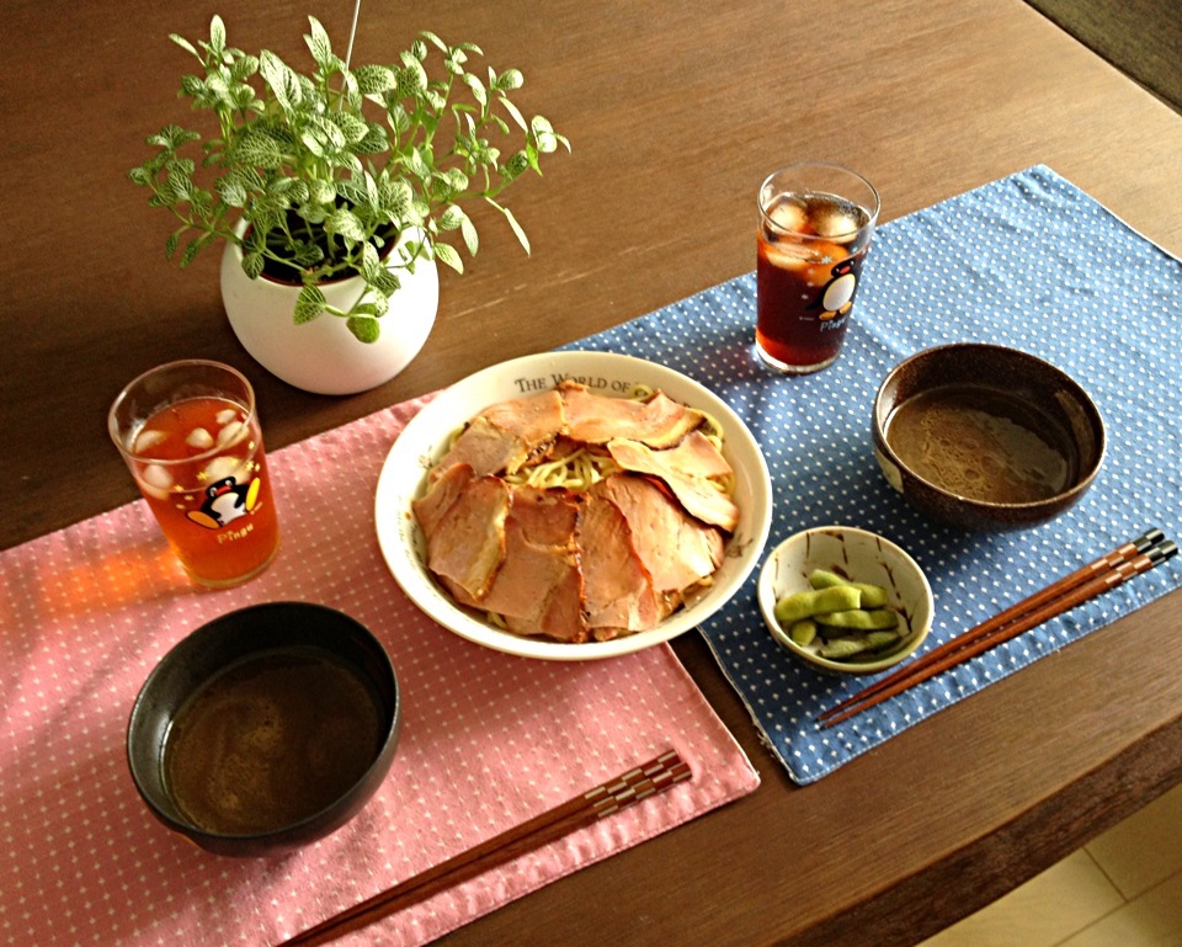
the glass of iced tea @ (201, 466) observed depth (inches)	34
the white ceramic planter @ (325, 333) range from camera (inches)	37
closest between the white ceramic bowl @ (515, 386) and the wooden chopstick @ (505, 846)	wooden chopstick
